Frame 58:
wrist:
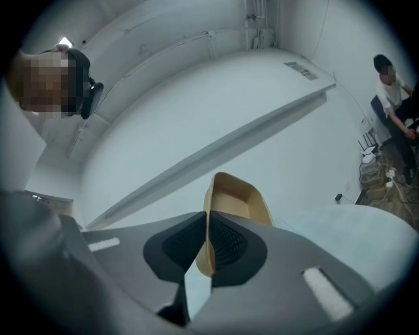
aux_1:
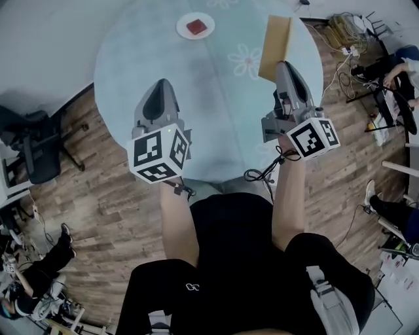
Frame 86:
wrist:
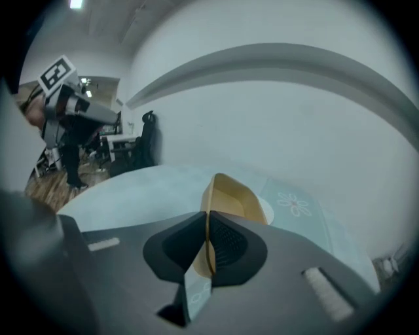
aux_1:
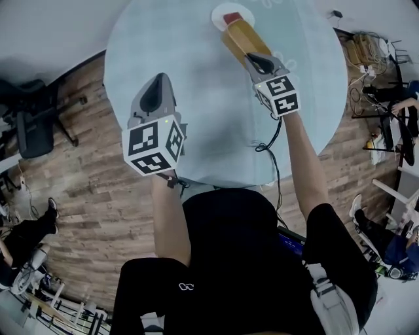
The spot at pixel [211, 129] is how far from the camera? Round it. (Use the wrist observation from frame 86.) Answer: 75 cm.
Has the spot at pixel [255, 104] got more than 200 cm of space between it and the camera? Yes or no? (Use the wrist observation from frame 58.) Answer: No.
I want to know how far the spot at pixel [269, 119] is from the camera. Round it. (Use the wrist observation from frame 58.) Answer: 91 cm.
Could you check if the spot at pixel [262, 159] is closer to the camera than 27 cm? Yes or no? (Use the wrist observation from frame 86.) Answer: No.
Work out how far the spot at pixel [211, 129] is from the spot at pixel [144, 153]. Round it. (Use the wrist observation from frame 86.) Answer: 93 cm.
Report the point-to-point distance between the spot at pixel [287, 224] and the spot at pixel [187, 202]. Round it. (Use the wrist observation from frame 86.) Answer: 32 cm.
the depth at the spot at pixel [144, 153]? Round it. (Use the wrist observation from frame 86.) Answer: 112 cm.
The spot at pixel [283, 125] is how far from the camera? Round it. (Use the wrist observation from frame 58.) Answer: 87 cm.
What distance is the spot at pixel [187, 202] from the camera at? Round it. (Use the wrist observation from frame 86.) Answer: 31 cm.
